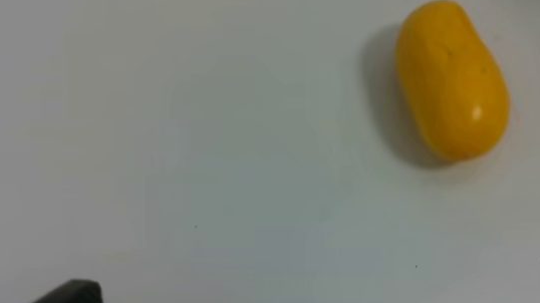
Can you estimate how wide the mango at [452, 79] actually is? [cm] I'd estimate 6 cm.
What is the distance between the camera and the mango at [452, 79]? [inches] Approximately 14 in.
